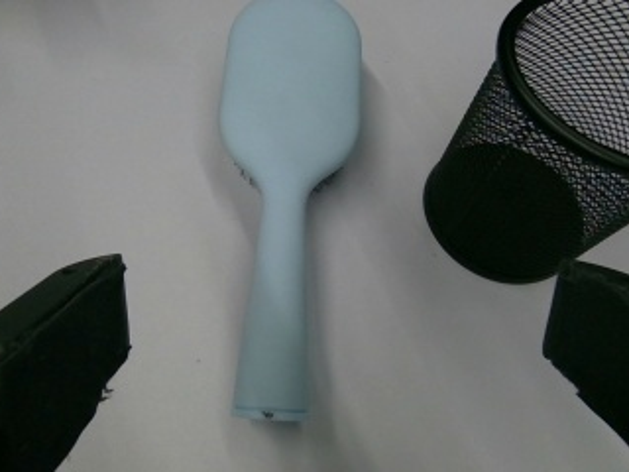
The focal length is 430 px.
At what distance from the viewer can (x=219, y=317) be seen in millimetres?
199

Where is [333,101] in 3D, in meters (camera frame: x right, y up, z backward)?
(0.009, 0.066, -0.210)

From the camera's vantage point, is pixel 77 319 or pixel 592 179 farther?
pixel 592 179

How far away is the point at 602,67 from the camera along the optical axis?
186mm

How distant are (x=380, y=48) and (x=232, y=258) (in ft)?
0.57

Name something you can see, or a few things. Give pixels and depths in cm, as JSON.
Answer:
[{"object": "hairbrush", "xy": [287, 168], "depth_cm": 19.7}]

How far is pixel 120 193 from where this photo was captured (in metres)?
0.22

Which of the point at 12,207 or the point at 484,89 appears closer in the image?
the point at 484,89

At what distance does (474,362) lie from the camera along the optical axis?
19.9cm

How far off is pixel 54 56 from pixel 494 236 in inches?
11.04

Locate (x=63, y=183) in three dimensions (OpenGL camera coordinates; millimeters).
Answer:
(-136, 28, -223)

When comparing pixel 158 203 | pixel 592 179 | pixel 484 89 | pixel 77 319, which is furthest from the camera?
pixel 158 203

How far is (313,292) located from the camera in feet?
0.68

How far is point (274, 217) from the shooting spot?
0.626 feet

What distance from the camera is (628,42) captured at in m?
0.18

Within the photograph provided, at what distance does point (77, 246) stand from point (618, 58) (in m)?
0.26

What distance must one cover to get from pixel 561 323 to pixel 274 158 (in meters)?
0.14

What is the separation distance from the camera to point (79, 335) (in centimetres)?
7.0
